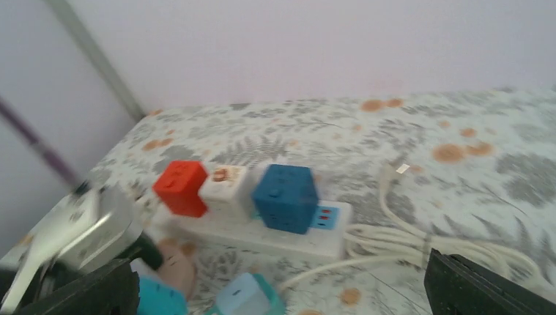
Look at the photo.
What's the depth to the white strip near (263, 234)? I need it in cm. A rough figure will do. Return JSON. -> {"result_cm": 40}
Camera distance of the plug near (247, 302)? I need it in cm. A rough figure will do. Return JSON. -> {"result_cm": 30}
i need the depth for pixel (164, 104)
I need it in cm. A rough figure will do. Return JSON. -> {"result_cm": 85}
